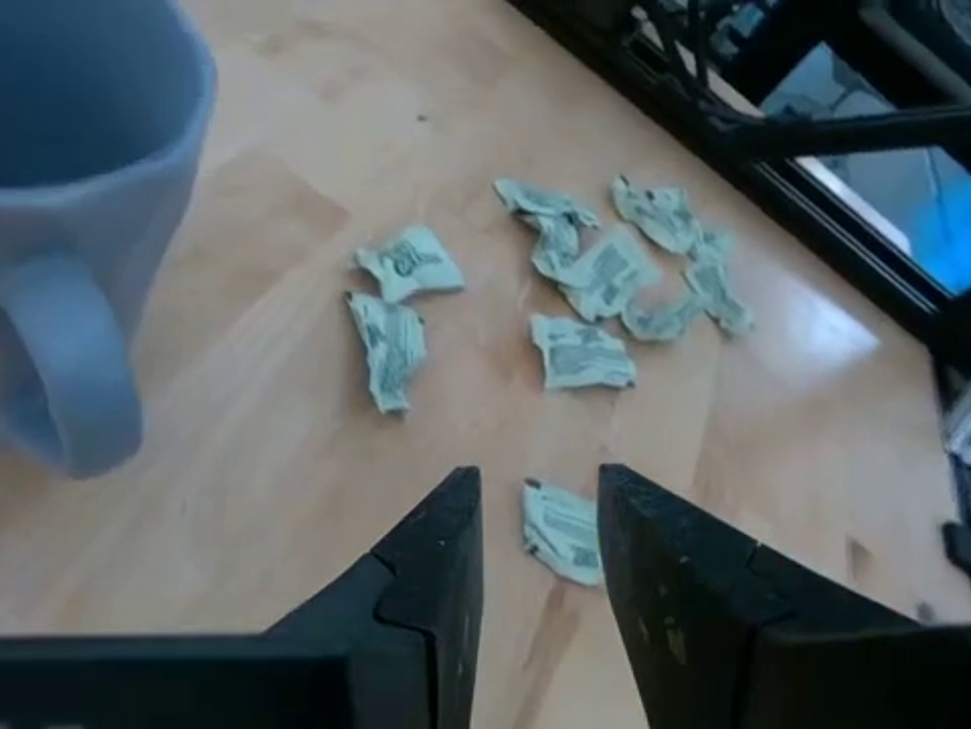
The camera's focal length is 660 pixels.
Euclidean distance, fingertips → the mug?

15.0 cm

